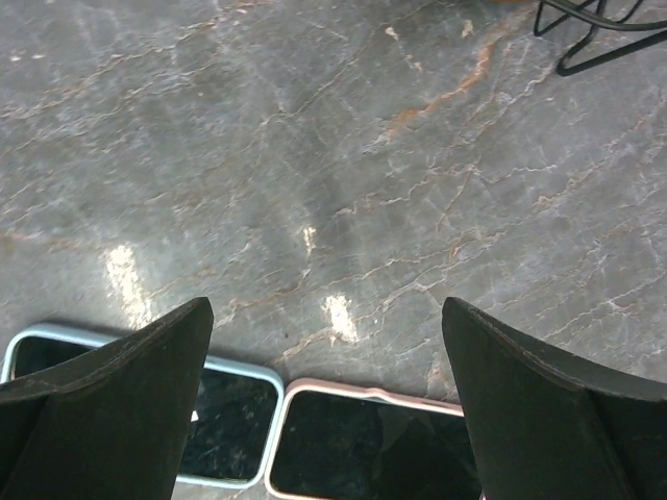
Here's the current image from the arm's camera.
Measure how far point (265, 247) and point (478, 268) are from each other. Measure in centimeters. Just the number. 13.7
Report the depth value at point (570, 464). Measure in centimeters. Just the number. 7.1
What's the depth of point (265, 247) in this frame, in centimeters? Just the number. 24.1
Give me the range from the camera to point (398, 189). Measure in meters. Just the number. 0.249
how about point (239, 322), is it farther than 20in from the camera no
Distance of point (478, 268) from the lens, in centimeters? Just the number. 26.4
